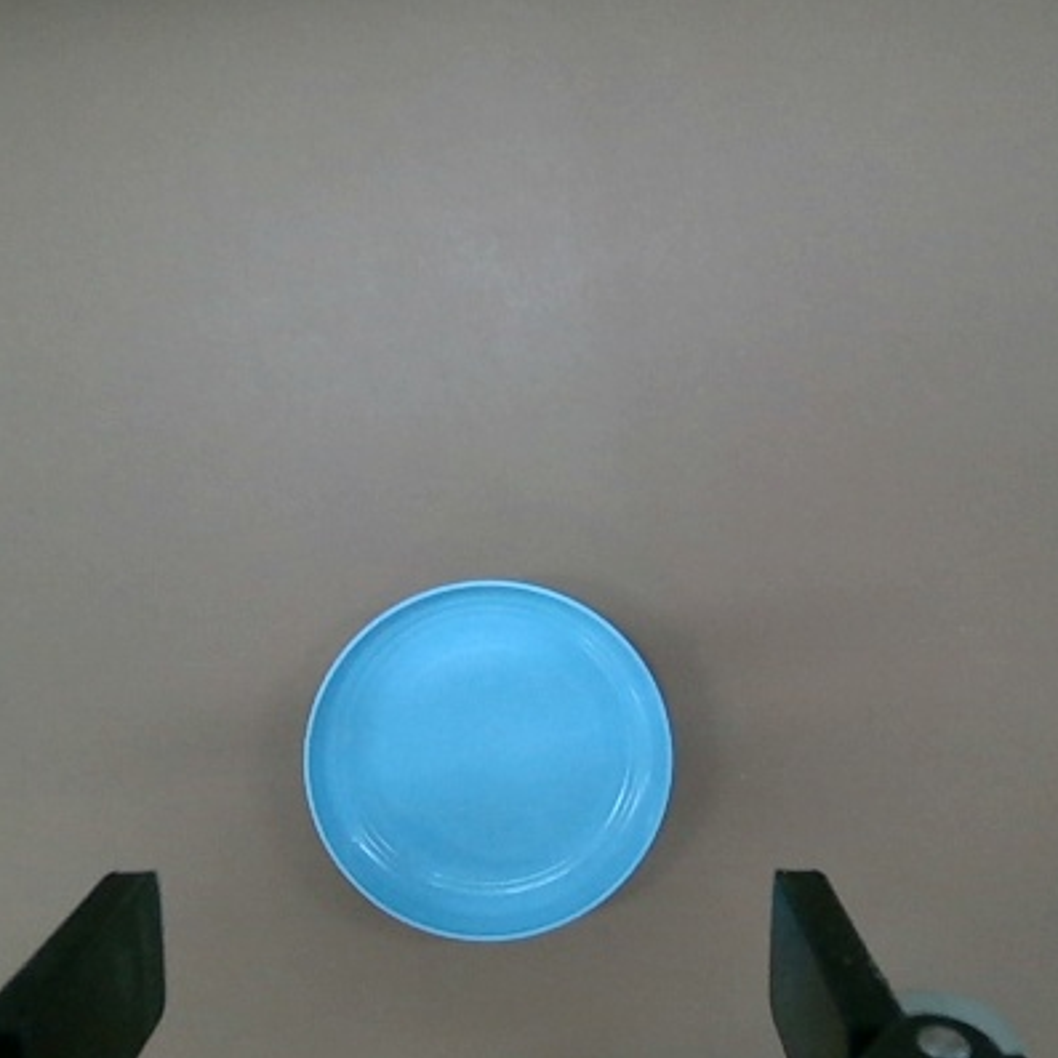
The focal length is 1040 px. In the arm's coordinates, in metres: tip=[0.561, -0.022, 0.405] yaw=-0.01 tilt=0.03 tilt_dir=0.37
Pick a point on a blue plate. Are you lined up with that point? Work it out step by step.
Blue plate: at (489, 728)
Spot straight below the gripper: (500, 557)
Offset right in the image ≈ -0.008 m
Offset up in the image ≈ -0.094 m
Image right, in the arm's axes = (cos(yaw), sin(yaw)) = (cos(-0.01), sin(-0.01)) = (1.000, -0.010)
Image up, in the arm's axes = (-sin(yaw), cos(yaw)) = (0.010, 1.000)
Move = offset right × image right + offset up × image up = -0.008 × (1.000, -0.010) + (-0.094) × (0.010, 1.000) = (-0.009, -0.094) m
Goal = tip + move = (0.561, -0.022) + (-0.009, -0.094) = (0.552, -0.116) m
Length of the move = √((-0.009)² + (-0.094)²) = 0.094 m
Lined up (within 0.02 m)? 0.094 ≥ 0.02, so no
